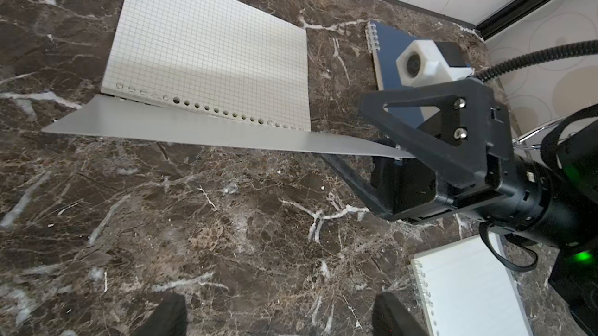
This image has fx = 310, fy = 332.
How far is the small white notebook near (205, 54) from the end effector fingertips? 0.275 m
